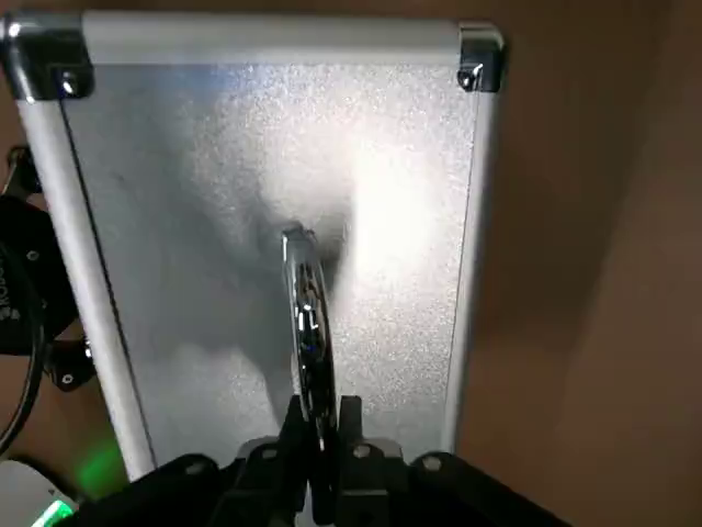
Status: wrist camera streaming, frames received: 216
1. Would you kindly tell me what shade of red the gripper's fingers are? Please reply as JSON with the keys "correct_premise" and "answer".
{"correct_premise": false, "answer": "The gripper's fingers are black, not red."}
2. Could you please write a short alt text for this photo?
A black gripper reaches toward the shiny handle of a silver case on a brown surface.
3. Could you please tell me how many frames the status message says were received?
216 frames
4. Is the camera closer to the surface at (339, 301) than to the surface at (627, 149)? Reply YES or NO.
YES.
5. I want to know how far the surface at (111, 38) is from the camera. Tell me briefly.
Along the camera's viewing axis, the surface at (111, 38) is 11.2 centimeters out.
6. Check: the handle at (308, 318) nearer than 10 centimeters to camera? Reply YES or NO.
NO.
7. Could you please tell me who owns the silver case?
I'm sorry, but the photo doesn't show who owns the case.
